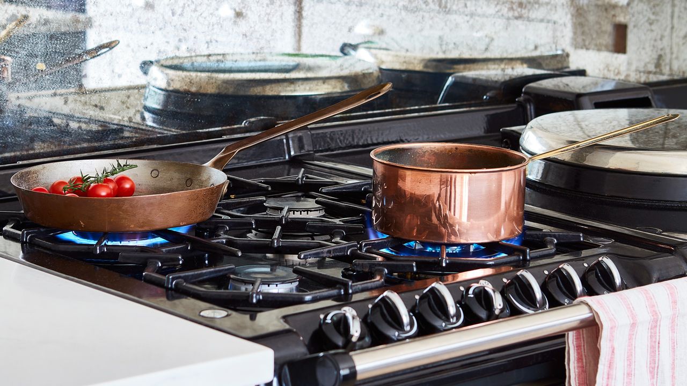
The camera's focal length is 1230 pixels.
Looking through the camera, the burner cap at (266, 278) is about 1.34 m away.
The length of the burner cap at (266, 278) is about 0.07 m.
